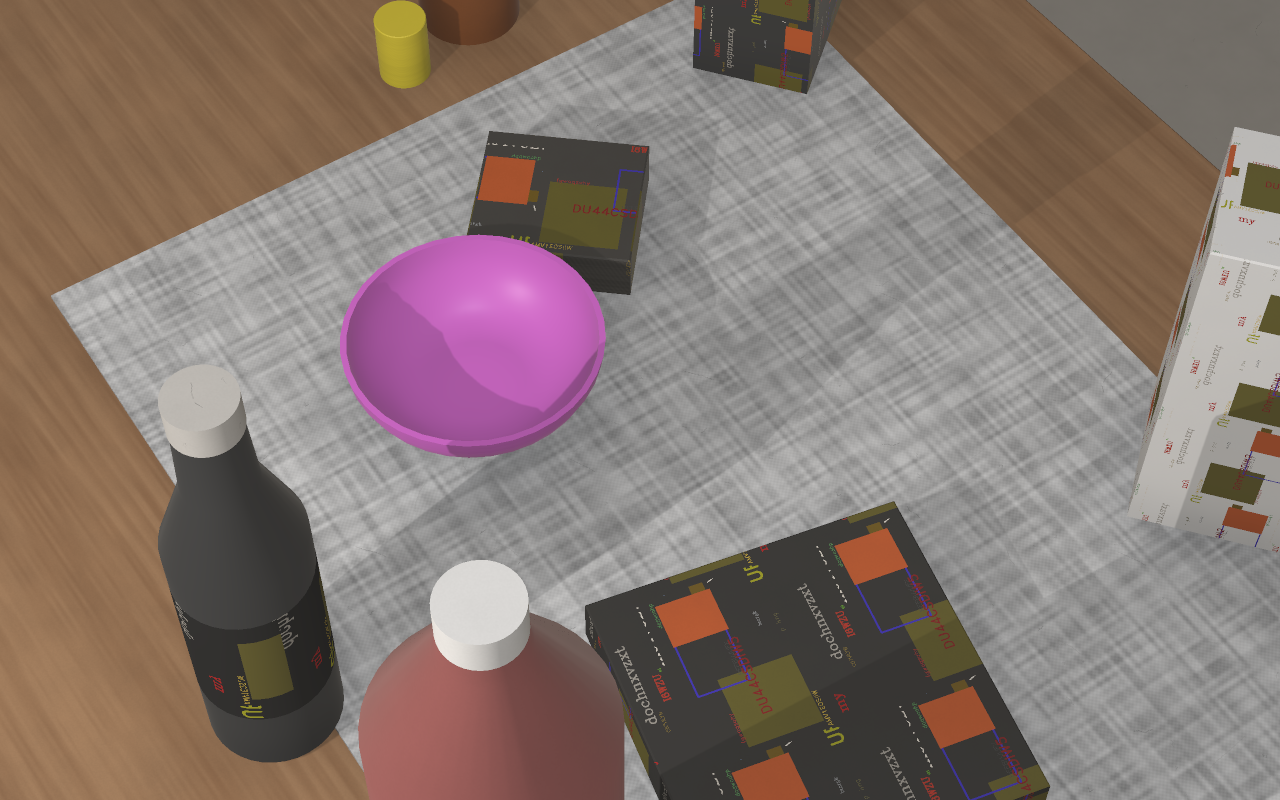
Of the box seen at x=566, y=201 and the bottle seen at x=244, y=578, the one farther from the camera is the box.
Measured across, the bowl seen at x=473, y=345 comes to 4.9 inches.
